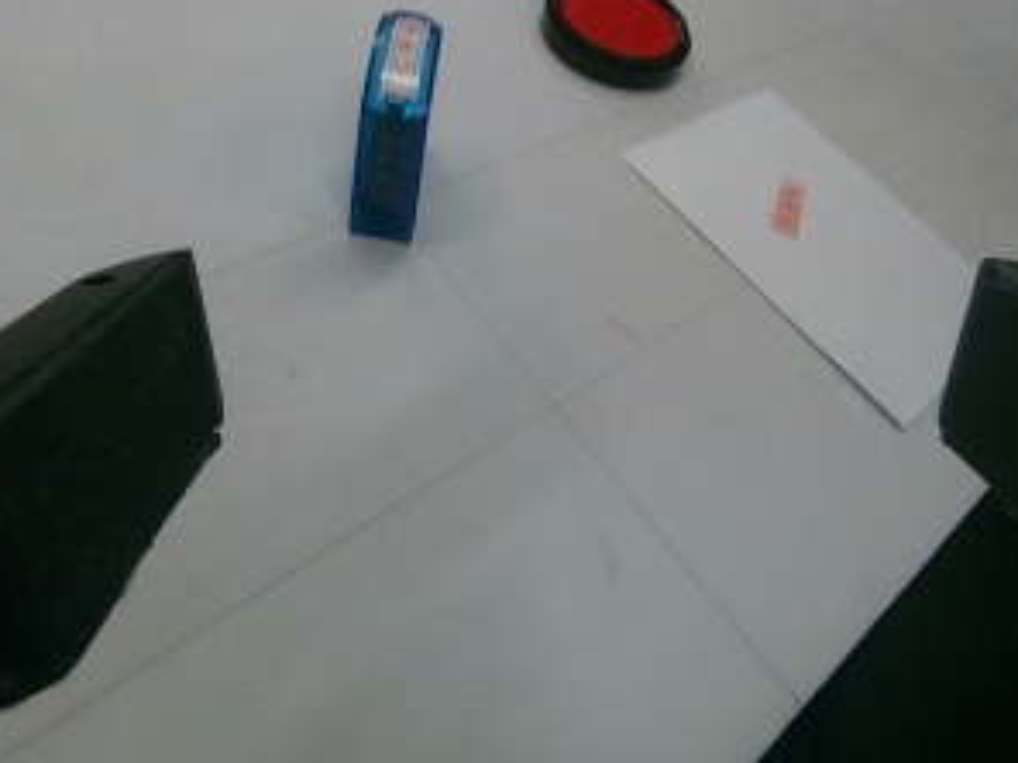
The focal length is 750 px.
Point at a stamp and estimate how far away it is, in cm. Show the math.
Location: (390, 128)
Edge pixels: (378, 239), (410, 15)
Apparent span = √((410 − 378)² + (239 − 15)²) = 226 px
Real span ≈ 7.0 cm
Depth = focal length × real span / apparent span = 750 × 7.0 / 226 = 23.2 cm
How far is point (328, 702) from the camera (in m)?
0.17
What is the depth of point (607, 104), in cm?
31.8
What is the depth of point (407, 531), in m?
0.20
